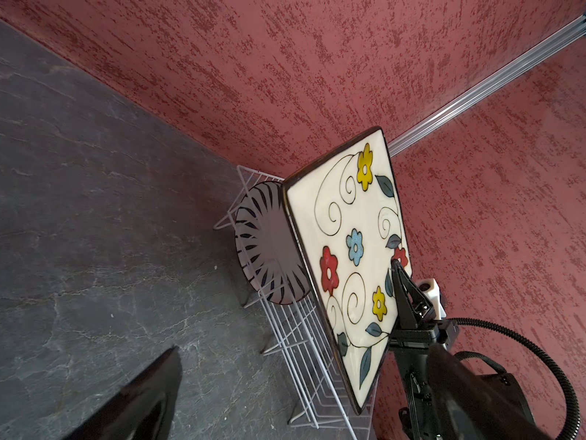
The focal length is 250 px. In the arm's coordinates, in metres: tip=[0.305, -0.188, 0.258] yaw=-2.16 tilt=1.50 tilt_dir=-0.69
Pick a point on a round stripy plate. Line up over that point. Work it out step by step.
Round stripy plate: at (258, 244)
Where the gripper would land: below the picture
Gap right in the picture ≈ 0.118 m
Gap up in the picture ≈ 0.315 m
Picture right, in the arm's axes = (cos(yaw), sin(yaw)) = (cos(-2.16), sin(-2.16)) = (-0.556, -0.831)
Picture up, in the arm's axes = (-sin(yaw), cos(yaw)) = (0.831, -0.556)
Move = gap right × picture right + gap up × picture up = 0.118 × (-0.556, -0.831) + 0.315 × (0.831, -0.556) = (0.196, -0.273) m
New position = tip + move = (0.305, -0.188) + (0.196, -0.273) = (0.501, -0.461) m
Length of the move = √(0.196² + (-0.273)²) = 0.336 m
Already lined up (within 0.02 m)? 0.336 ≥ 0.02, so no
